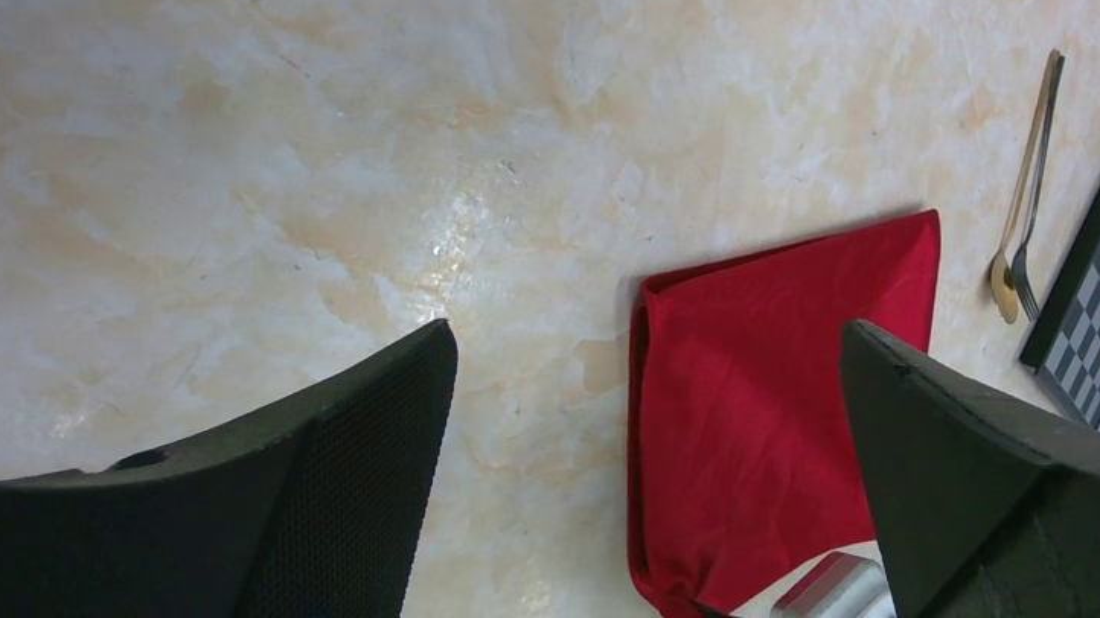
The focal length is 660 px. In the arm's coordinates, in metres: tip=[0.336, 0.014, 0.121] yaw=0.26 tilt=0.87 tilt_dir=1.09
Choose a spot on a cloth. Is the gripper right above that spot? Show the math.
Cloth: pixel (747, 492)
Spot straight below the gripper: (455, 245)
Error right in the picture ~ 0.167 m
Error up in the picture ~ -0.177 m
Picture right, in the arm's axes = (cos(yaw), sin(yaw)) = (cos(0.26), sin(0.26)) = (0.966, 0.257)
Picture up, in the arm's axes = (-sin(yaw), cos(yaw)) = (-0.257, 0.966)
Move = error right * picture right + error up * picture up = 0.167 * (0.966, 0.257) + (-0.177) * (-0.257, 0.966) = (0.207, -0.128) m
New position = tip + move = (0.336, 0.014) + (0.207, -0.128) = (0.543, -0.114) m
Length of the move = sqrt(0.207**2 + (-0.128)**2) = 0.243 m
Lined up (within 0.02 m)? 0.243 >= 0.02, so no
